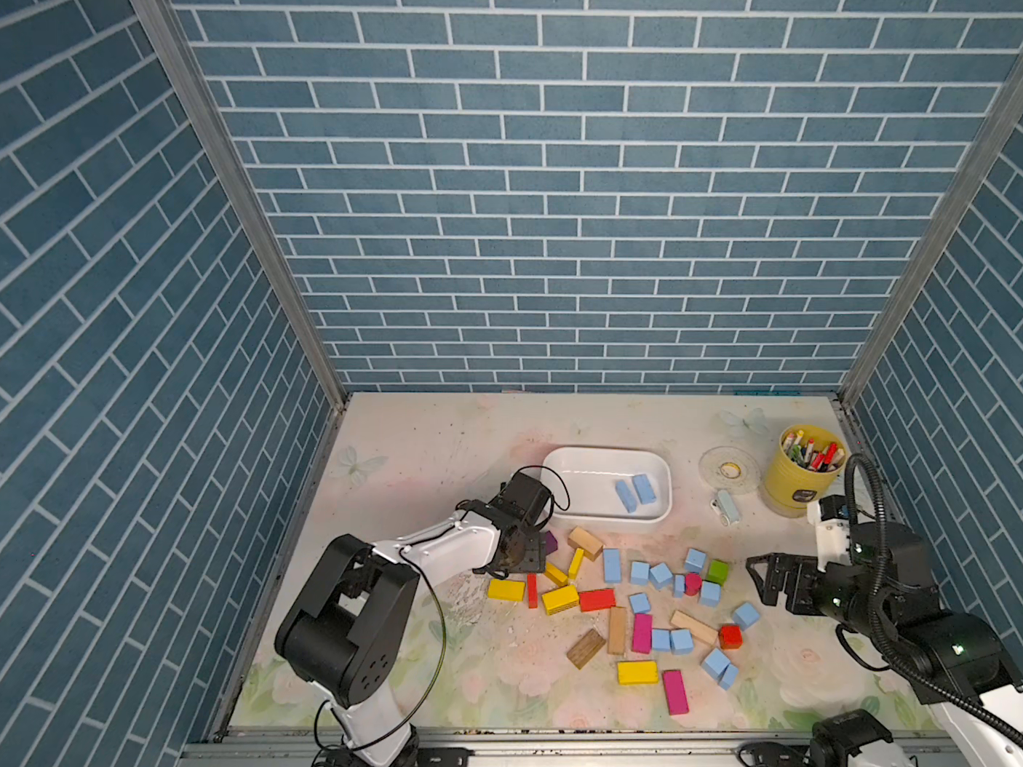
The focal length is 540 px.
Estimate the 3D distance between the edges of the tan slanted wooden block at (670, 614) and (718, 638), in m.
0.085
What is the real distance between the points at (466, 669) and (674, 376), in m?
0.757
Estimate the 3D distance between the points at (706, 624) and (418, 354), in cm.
80.5
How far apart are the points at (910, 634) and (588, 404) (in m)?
0.831
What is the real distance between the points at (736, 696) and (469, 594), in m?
0.463
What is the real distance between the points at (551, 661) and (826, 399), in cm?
86.1
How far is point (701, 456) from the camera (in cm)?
112.1
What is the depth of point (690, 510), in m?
1.043
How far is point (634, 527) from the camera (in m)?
1.004
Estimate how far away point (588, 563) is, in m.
0.965
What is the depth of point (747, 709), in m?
0.816
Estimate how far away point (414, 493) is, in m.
1.077
